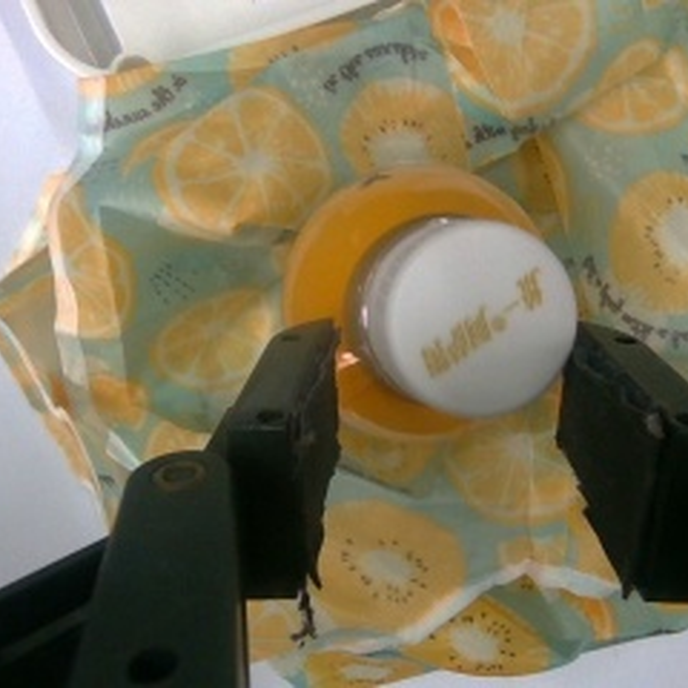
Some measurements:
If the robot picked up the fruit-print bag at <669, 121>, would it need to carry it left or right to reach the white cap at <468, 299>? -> left
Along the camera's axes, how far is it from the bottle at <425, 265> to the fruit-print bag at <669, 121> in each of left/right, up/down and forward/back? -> right 0.089 m, up 0.064 m, forward 0.126 m
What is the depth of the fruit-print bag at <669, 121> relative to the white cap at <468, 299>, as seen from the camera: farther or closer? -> farther
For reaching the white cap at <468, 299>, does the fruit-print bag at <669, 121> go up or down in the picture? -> down
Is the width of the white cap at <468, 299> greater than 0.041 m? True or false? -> false
